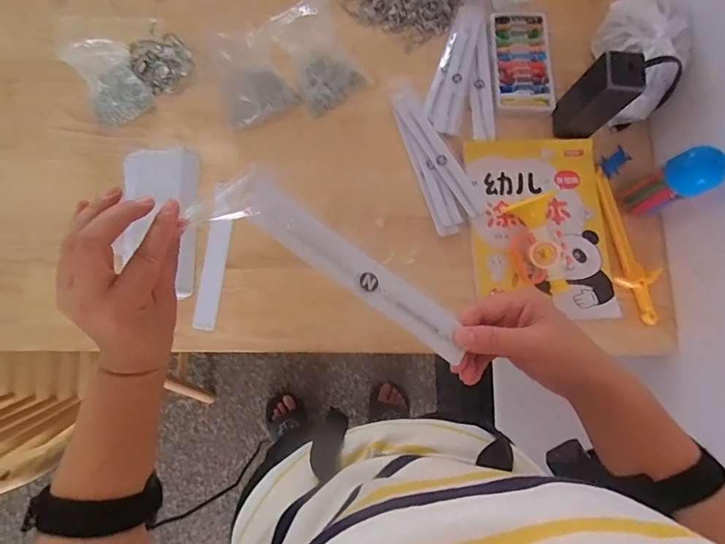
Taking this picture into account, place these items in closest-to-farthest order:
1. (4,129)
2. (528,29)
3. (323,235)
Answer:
1. (323,235)
2. (4,129)
3. (528,29)

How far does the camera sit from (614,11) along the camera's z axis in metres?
0.643

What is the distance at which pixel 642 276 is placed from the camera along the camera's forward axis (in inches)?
25.09

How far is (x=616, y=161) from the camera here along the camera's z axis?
0.681m

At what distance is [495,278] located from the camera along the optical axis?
632 millimetres

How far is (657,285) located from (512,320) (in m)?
0.388

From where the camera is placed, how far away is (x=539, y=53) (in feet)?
2.280

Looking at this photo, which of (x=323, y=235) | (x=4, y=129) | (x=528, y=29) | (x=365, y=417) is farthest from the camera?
(x=365, y=417)

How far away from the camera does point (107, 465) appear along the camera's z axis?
0.290m

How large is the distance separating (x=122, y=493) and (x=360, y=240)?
16.44 inches

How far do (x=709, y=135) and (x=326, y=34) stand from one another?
0.534 meters

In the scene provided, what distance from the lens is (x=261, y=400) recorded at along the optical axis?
1.232 meters

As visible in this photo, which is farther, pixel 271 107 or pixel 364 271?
pixel 271 107

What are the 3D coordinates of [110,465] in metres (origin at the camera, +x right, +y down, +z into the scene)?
(-0.171, 0.131, 0.291)

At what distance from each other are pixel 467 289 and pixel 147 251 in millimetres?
456

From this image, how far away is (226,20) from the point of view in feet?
2.194

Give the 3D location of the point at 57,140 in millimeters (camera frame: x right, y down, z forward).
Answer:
(-436, -189, 607)

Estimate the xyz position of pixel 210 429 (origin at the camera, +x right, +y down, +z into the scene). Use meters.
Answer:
(-0.418, 0.430, 1.199)

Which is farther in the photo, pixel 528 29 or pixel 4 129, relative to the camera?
pixel 528 29

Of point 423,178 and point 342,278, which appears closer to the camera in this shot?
point 342,278

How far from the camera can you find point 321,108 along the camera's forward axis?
656 mm

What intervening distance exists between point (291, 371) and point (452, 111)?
33.29 inches

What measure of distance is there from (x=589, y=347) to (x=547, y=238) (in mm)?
290
